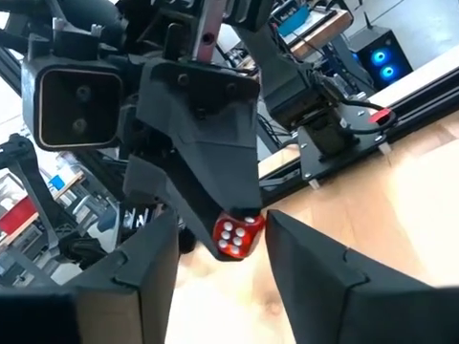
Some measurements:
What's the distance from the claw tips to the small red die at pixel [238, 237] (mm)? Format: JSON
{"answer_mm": 8}
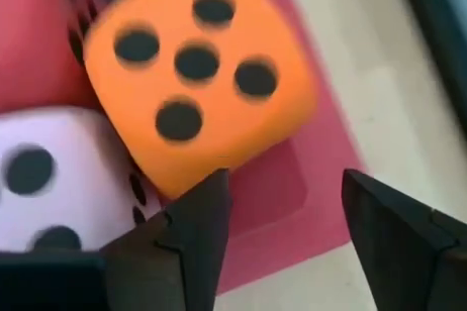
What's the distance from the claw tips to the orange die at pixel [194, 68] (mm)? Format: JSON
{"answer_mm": 55}
